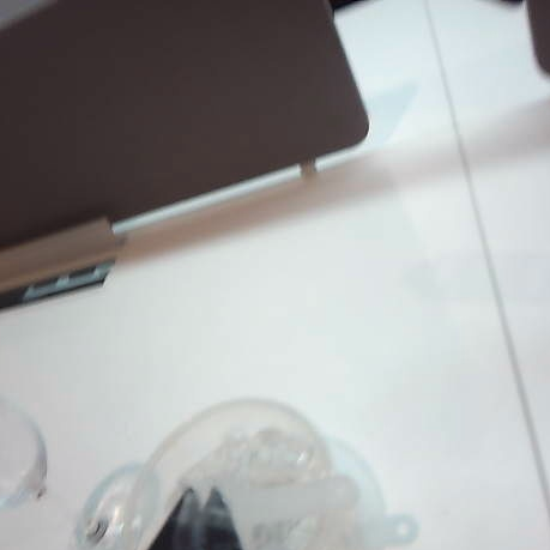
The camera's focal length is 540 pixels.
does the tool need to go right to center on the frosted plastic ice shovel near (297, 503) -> Yep.
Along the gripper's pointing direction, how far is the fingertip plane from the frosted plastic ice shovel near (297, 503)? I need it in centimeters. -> 16.4 cm.
